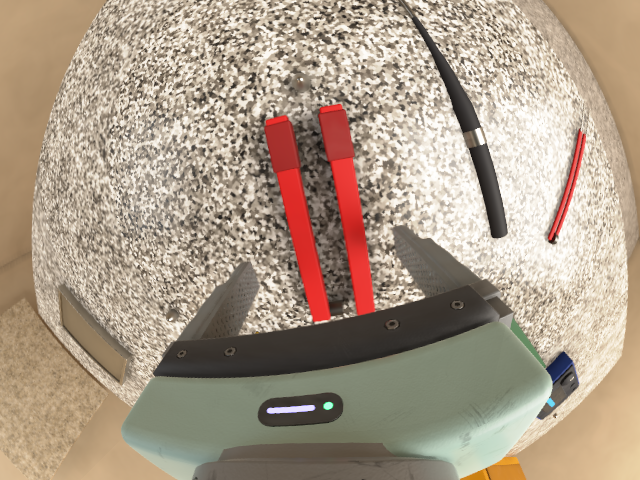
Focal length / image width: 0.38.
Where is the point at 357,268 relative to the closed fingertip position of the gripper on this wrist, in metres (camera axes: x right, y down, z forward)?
(0.030, 0.011, 0.027)

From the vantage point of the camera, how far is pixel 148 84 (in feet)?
0.593

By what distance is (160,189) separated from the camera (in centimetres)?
21.8

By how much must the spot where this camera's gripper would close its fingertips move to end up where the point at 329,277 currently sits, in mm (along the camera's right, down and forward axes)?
(7, 23, 56)

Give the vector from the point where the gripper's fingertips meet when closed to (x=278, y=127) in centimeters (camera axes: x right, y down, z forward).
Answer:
(-3.5, -10.2, -0.9)

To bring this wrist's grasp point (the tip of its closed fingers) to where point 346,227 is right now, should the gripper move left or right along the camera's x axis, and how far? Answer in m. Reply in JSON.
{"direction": "right", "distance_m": 0.019}

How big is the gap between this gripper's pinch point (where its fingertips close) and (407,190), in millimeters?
101

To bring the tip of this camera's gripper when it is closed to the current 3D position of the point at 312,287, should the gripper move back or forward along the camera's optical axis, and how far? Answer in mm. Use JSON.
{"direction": "forward", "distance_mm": 35}

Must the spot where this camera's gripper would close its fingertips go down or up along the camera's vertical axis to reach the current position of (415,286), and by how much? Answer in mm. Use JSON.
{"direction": "down", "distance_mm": 35}

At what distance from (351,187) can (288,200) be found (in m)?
0.052

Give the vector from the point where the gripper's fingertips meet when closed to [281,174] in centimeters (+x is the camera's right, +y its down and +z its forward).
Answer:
(-3.3, -6.6, 0.4)

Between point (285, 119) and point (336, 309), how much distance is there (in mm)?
178

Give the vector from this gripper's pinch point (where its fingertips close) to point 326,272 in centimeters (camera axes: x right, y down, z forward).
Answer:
(0.4, 1.8, 5.4)

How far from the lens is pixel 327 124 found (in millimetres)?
174

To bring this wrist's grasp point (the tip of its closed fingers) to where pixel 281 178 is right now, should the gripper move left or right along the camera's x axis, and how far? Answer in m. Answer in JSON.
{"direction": "left", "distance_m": 0.033}

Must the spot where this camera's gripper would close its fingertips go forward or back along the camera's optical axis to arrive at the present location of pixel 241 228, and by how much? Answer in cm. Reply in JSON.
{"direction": "forward", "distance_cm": 4.3}

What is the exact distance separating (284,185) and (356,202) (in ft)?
0.195

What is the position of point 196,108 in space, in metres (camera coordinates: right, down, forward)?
(-0.119, -0.127, 0.192)

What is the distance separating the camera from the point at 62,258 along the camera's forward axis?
0.850ft

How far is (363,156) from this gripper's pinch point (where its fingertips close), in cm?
9.6
